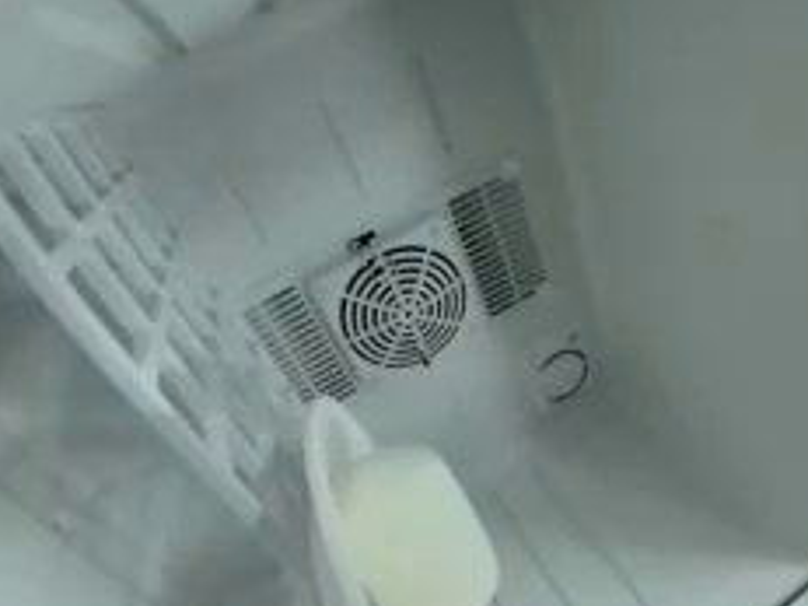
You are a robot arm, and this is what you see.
Give me the depth of the round fan vent at pixel x=400, y=313. Use mm. -> 313
50 millimetres of clearance, enough for the round fan vent at pixel x=400, y=313? Yes or no? -> No.
